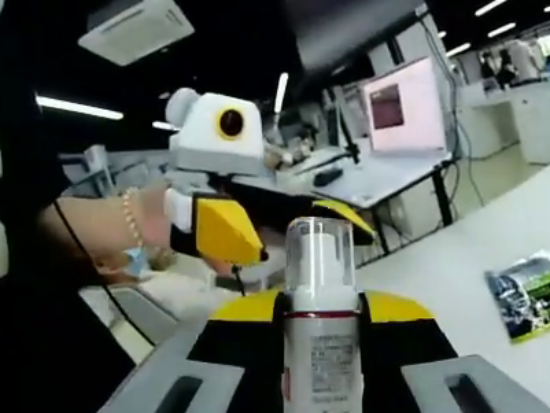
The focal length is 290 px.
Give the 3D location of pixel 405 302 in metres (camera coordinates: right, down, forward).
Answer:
(0.046, 0.036, 0.094)

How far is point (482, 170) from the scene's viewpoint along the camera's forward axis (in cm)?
255.1

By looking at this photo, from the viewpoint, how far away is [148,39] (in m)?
2.351

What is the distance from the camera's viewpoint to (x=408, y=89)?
63.2 cm

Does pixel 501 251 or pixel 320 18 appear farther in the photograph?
pixel 320 18

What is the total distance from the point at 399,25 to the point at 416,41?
165.64 inches

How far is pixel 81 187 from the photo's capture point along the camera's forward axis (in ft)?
13.665

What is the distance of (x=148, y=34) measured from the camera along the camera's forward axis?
2.277m

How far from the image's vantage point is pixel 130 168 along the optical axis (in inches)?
184.67

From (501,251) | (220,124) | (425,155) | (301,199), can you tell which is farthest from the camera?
(425,155)

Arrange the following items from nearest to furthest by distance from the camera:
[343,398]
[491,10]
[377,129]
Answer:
[343,398], [377,129], [491,10]

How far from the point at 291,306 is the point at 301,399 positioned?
0.040 m

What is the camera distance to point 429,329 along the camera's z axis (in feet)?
0.248

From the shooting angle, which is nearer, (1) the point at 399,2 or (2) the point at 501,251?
(2) the point at 501,251

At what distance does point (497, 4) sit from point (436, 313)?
5.749m

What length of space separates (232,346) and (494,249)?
0.493 meters

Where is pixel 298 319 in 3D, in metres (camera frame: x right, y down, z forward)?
(0.008, 0.043, 0.106)

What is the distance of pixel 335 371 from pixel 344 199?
551mm

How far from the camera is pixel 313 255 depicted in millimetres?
116

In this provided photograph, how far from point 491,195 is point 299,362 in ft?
8.466

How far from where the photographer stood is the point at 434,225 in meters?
1.938

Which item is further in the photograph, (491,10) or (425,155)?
(491,10)

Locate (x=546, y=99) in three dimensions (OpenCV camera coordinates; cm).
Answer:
(226.7, -83.5, 151.7)
